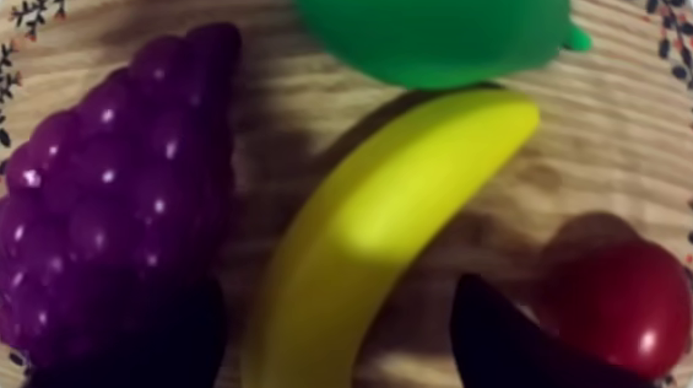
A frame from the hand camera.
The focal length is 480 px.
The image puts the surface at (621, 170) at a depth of 5.6 inches.
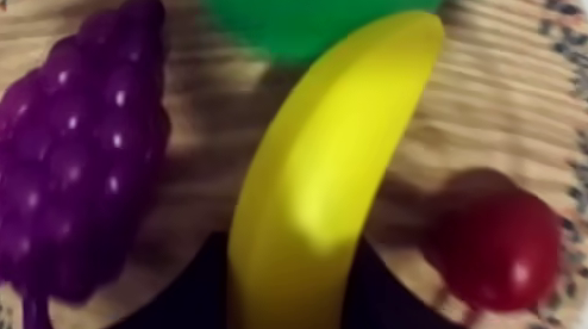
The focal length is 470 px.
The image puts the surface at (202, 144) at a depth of 6.6 inches.
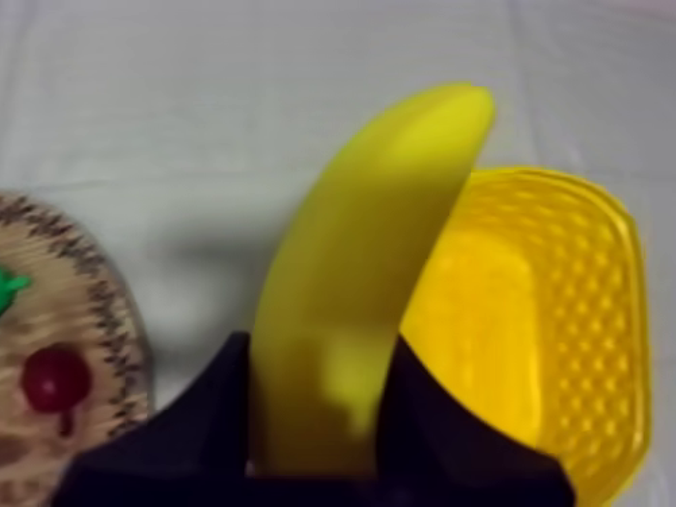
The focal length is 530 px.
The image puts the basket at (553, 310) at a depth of 14.6 inches.
